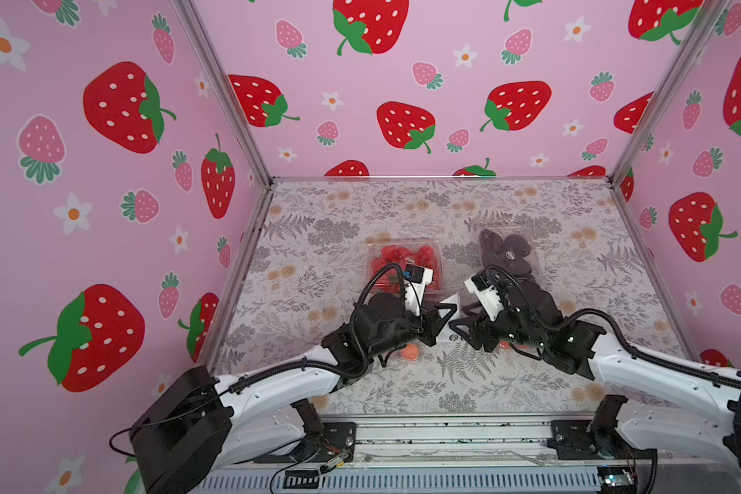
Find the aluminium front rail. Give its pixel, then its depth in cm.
(397, 453), 74.6 cm
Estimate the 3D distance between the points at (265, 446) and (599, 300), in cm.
82.0
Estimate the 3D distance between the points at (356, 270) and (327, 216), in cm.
22.3
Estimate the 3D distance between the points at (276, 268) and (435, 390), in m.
0.537
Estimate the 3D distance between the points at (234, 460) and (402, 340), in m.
0.299
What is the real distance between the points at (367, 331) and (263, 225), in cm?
68.0
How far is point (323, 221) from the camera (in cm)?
113.0
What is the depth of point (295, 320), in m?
0.931
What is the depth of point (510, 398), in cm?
81.3
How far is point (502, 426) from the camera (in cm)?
78.6
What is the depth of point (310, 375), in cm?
54.3
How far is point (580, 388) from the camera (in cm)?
82.5
